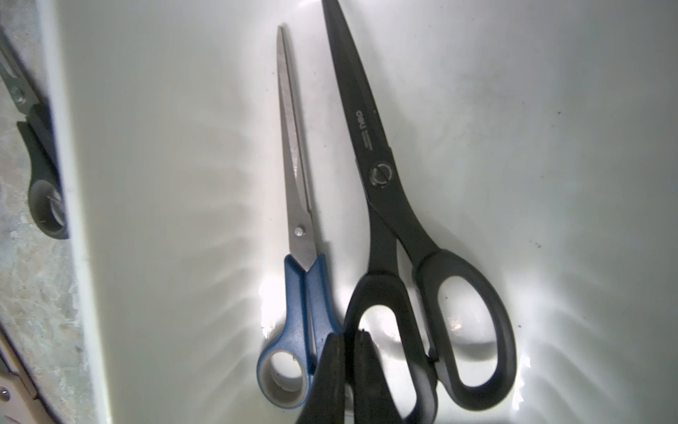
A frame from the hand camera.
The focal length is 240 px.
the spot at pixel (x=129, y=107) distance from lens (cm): 7
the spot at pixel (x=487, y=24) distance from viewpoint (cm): 9
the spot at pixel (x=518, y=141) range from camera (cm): 10
